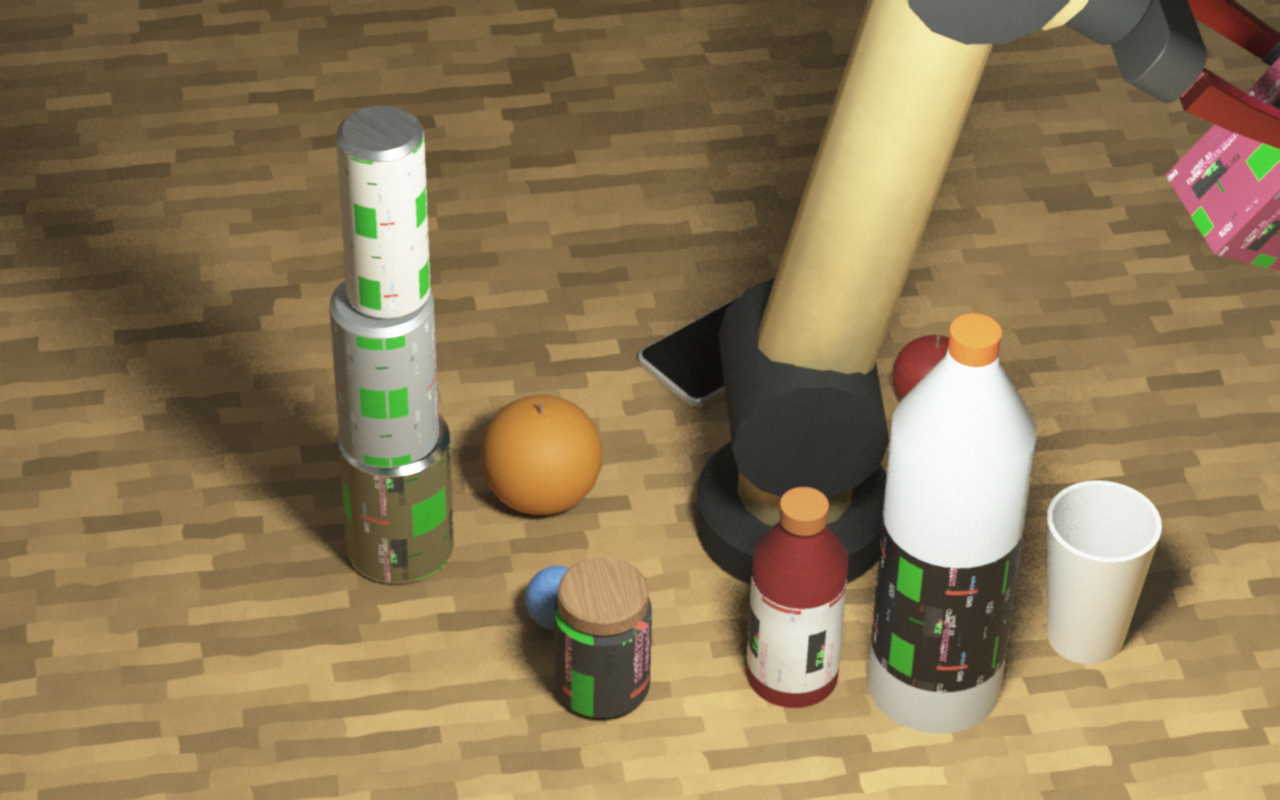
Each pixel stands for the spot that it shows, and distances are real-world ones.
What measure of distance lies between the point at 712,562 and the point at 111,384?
1.527 ft

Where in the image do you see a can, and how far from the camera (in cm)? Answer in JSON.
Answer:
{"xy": [399, 514], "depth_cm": 205.0}

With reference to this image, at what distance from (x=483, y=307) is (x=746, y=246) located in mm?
211

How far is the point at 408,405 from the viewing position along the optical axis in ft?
6.52

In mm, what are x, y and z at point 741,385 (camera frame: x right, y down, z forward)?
(66, -9, 2019)

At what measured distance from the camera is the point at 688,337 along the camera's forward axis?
7.466ft

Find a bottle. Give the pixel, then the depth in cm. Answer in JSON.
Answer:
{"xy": [951, 537], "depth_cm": 188.7}

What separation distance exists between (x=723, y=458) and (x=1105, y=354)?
0.33 metres

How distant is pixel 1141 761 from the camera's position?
6.546 ft

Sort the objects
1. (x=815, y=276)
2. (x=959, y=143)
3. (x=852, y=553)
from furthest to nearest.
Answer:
(x=959, y=143), (x=852, y=553), (x=815, y=276)

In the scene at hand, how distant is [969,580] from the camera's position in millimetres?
1913

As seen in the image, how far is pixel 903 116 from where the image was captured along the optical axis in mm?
1859

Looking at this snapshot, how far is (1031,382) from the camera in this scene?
2258 mm

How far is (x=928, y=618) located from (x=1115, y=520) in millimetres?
176

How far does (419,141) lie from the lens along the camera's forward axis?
187.0 cm

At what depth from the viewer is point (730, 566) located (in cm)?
210.2

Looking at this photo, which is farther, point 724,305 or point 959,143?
point 959,143

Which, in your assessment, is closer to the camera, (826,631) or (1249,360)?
(826,631)

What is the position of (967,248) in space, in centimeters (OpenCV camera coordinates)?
(25.0, -11.6, 236.7)
